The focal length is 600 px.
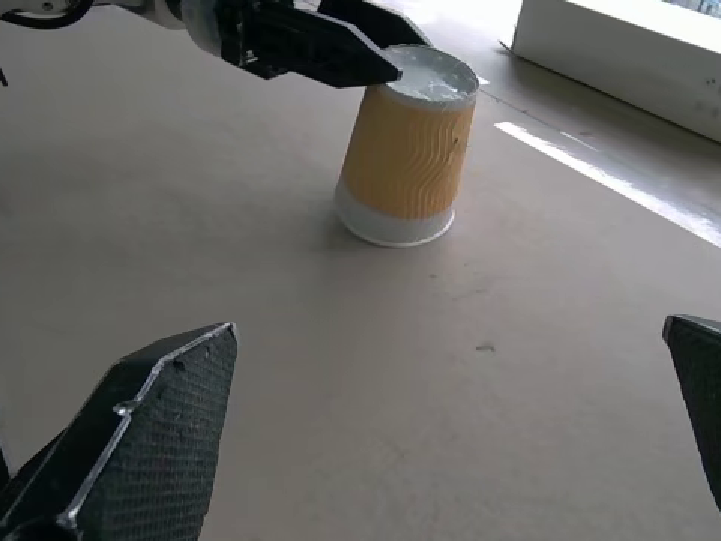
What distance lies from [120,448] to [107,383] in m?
0.012

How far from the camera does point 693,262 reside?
31.4 cm

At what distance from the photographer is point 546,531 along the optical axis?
195 millimetres

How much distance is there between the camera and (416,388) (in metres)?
0.243

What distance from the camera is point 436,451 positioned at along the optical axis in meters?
0.220

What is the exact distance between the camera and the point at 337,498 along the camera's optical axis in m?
0.204

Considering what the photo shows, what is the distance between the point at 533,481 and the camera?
210 mm

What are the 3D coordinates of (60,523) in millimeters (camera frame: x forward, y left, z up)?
(57, 28, -24)

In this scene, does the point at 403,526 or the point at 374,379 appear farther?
the point at 374,379

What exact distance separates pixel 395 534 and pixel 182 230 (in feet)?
0.656

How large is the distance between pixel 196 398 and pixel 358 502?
13.6 centimetres

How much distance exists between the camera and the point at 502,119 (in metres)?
0.453

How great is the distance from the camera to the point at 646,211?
355 mm

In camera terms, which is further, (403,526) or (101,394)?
(403,526)

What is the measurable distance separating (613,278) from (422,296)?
10.2cm

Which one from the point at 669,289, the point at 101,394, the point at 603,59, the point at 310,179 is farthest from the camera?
the point at 603,59

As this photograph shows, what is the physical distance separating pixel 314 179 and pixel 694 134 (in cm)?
30.6

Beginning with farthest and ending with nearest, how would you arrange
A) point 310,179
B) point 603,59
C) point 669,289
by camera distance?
point 603,59 → point 310,179 → point 669,289

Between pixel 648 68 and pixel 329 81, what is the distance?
1.053 feet

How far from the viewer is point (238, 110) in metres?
0.439

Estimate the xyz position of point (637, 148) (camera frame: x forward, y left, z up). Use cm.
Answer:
(42.3, -20.4, 9.0)

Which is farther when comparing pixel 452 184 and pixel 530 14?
pixel 530 14

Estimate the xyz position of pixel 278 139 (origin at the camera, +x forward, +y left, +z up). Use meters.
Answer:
(0.408, 0.055, 0.089)
